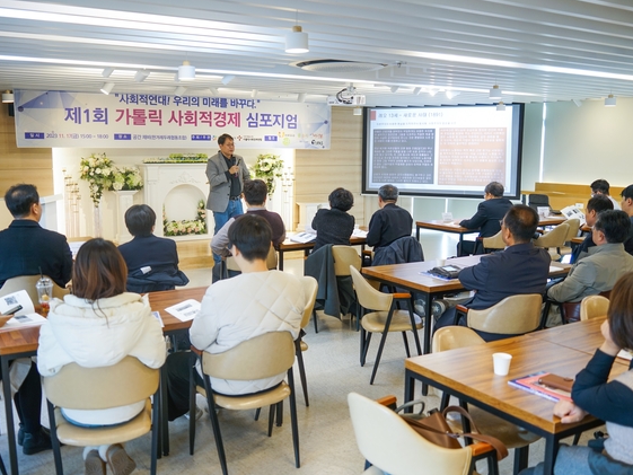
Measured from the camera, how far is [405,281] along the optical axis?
4.27 meters

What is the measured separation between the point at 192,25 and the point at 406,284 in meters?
2.40

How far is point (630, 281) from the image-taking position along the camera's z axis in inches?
76.0

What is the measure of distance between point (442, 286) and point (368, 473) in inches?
82.6

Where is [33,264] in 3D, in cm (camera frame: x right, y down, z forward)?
(-170, 16, 361)

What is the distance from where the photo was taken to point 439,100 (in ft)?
33.2

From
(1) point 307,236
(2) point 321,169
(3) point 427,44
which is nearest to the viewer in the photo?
(3) point 427,44

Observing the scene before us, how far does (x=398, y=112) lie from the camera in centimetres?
1051

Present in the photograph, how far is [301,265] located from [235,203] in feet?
5.61

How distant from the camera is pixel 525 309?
364cm

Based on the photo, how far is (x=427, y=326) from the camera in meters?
4.17

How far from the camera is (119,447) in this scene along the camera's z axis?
2914 mm

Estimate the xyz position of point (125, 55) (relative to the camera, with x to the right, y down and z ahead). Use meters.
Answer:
(-1.74, -1.66, 5.54)

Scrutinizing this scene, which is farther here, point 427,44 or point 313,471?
point 427,44

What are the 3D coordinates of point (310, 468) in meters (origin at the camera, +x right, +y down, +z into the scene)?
(-0.03, 1.19, 3.14)

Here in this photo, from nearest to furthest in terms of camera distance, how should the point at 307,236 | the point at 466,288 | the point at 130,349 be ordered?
the point at 130,349 < the point at 466,288 < the point at 307,236

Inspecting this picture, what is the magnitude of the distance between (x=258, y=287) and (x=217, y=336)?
300 millimetres

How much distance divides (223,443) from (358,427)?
1629 mm

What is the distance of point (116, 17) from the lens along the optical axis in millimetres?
4071

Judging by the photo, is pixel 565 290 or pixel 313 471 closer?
pixel 313 471

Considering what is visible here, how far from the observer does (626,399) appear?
6.07 feet

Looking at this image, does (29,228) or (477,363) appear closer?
(477,363)

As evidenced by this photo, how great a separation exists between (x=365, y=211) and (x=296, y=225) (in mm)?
1453
